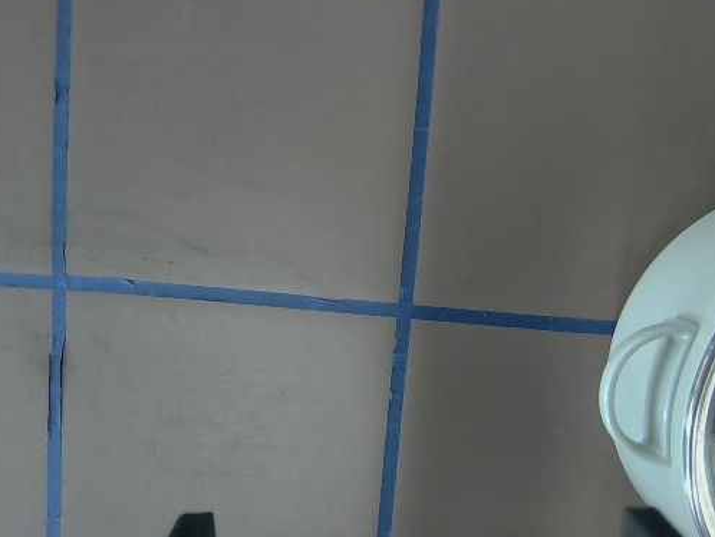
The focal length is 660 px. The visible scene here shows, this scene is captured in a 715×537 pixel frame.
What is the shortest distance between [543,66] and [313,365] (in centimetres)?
24.9

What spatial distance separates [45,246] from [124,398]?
4.68 inches

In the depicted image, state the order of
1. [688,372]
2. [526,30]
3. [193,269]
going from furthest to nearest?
[193,269], [526,30], [688,372]

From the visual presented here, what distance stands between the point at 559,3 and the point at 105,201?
12.80 inches

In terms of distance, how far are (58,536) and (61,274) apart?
0.193m

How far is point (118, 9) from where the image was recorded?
1.446 feet

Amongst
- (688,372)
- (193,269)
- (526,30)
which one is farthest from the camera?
(193,269)

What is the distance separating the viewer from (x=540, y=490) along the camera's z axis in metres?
0.457

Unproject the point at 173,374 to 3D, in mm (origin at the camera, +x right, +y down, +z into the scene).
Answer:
(-129, 74, 464)

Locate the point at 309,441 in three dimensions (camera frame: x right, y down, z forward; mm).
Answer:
(-34, 121, 463)

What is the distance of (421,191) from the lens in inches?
17.37

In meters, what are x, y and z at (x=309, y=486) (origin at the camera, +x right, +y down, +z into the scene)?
(-0.034, 0.154, 0.467)

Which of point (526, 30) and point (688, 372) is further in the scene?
point (526, 30)

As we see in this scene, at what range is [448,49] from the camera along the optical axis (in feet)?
1.413

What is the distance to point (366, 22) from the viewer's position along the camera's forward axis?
0.432m

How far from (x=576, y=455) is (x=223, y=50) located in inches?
14.24

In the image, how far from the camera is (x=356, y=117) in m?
0.439

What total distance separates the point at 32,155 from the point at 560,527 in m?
0.445

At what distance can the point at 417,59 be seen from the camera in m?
0.432

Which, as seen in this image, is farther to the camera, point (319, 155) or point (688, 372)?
point (319, 155)

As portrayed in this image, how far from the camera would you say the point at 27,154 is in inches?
17.90

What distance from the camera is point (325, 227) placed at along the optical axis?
0.447 meters
